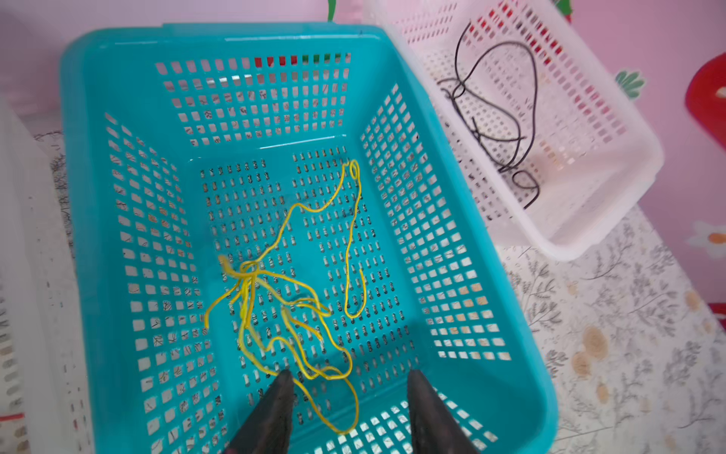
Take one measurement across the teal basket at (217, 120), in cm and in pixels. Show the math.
Real size: about 26.7 cm
Opposite edges: (75, 240), (488, 237)
Apparent size = sqrt((488 - 75)^2 + (240 - 237)^2) = 413 px
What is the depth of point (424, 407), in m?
0.073
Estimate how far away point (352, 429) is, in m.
0.220
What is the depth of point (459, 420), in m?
0.066
